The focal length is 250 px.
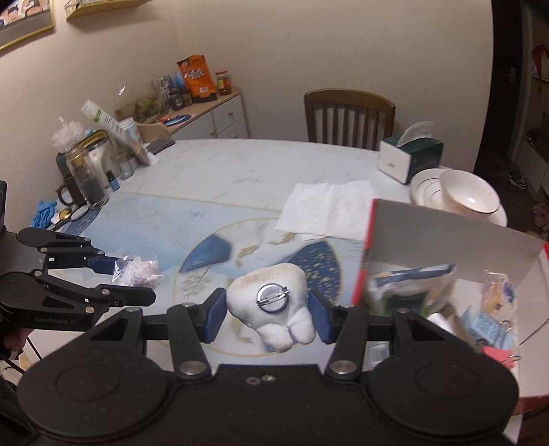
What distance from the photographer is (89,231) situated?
0.51 meters

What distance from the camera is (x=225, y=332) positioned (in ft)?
1.00

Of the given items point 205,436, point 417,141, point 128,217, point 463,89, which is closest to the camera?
point 205,436

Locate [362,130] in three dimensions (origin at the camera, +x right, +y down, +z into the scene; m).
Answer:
(0.462, -0.516, 1.136)

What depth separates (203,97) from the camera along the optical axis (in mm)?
1122

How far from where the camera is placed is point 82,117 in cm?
75.2

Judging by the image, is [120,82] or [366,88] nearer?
[120,82]

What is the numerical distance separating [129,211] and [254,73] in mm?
1030

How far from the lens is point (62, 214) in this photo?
1.936 ft

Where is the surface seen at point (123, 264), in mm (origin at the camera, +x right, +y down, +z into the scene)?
(-138, 28, 213)

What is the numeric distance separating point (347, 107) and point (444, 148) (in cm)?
54.4

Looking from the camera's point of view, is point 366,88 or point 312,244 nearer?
point 312,244

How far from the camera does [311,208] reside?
459 mm

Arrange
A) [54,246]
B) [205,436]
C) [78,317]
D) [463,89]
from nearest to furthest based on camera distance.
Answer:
[205,436], [78,317], [54,246], [463,89]

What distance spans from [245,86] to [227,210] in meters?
1.05

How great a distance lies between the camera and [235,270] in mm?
380

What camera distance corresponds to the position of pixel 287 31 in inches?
36.88

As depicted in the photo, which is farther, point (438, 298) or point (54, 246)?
point (438, 298)

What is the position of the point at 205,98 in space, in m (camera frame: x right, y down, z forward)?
(-0.316, -0.682, 1.123)

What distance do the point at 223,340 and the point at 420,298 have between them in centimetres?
23.8

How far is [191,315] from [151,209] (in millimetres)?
499

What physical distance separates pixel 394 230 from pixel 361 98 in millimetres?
967

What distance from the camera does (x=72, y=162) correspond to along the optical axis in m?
0.49
